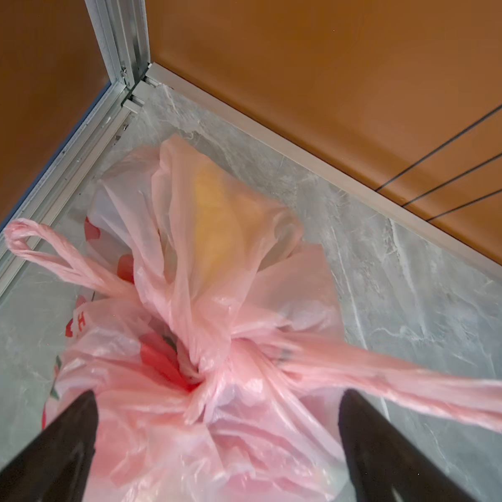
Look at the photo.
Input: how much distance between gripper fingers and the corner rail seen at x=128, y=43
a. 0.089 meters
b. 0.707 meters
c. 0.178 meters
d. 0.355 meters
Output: d
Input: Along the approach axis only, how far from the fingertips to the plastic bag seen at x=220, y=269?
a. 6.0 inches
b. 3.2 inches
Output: b
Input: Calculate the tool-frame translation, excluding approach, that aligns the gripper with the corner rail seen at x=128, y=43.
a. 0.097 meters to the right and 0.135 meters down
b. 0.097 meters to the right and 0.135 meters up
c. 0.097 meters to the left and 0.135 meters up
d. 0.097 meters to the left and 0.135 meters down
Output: c
